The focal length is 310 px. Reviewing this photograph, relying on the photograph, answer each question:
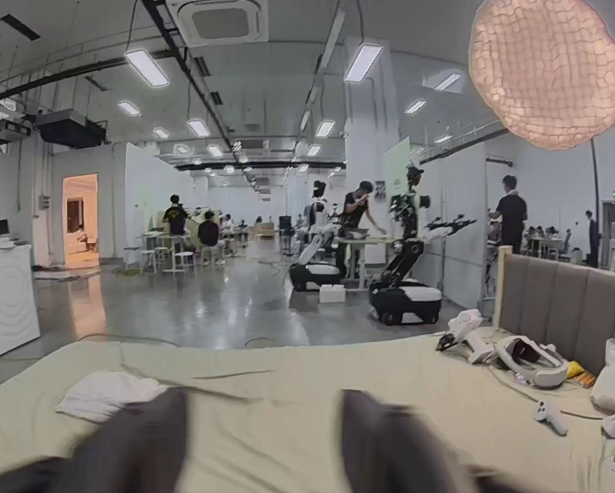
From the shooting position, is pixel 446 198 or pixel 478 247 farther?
pixel 446 198

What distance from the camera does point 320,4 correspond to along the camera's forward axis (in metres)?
4.817

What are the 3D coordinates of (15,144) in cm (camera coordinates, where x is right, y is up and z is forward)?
(-686.2, 263.3, 497.2)

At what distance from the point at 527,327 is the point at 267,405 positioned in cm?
112.5

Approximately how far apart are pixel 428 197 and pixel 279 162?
18.409 feet

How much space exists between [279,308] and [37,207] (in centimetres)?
646.9

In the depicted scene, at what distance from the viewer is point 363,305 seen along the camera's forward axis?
143.22 inches

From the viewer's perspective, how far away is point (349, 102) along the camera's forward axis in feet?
21.137

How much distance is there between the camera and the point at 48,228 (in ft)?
18.983

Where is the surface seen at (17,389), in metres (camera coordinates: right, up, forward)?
(-0.880, -0.438, 0.602)

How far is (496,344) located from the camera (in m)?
1.011

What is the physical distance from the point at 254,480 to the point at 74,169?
26.335 feet

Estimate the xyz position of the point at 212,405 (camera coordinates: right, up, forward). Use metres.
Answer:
(-0.245, -0.422, 0.731)

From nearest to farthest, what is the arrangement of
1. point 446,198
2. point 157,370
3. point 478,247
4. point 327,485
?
point 327,485 → point 157,370 → point 478,247 → point 446,198

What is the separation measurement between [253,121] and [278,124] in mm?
691

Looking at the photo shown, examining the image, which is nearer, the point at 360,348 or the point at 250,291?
the point at 360,348

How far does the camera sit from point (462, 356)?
1055mm

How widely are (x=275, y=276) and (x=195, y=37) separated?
4046 millimetres

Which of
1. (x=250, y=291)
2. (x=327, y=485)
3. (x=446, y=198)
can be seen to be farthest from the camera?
(x=250, y=291)

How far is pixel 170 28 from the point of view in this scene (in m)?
3.334

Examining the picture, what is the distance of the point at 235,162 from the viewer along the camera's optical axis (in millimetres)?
7559

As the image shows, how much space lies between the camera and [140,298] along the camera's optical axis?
3.728m

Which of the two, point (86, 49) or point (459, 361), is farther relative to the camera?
point (86, 49)
